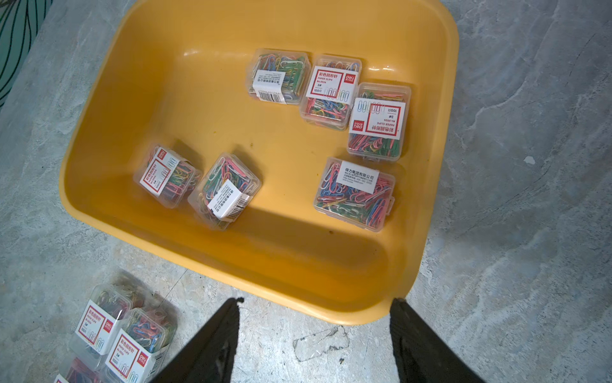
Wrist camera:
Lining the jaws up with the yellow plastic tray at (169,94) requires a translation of 20.1 cm to the left and 6.4 cm up.
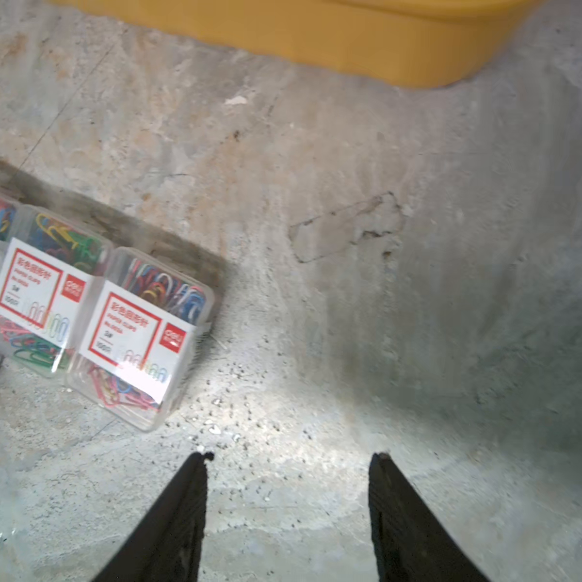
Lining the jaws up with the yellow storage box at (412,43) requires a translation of 4.6 cm to the right and 10.9 cm up.
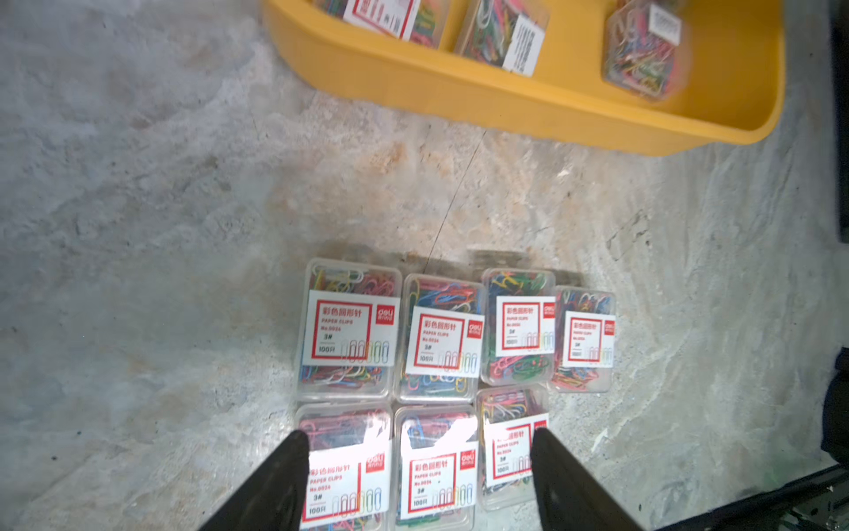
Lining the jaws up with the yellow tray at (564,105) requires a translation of 7.2 cm to the right and 9.0 cm up.
